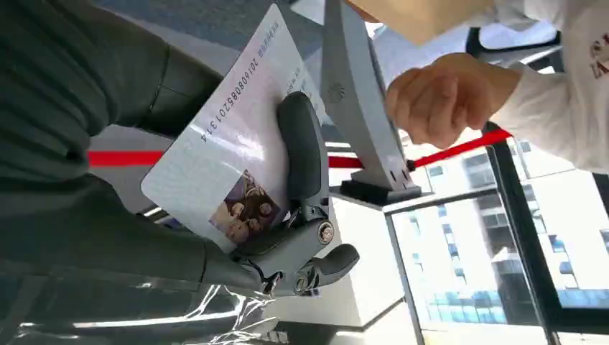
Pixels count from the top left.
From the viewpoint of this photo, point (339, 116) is 126 cm away.
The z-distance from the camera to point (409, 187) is 122 cm.
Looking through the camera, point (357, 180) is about 122 cm away.
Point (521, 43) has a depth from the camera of 88 cm.
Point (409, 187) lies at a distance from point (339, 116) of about 40 cm.
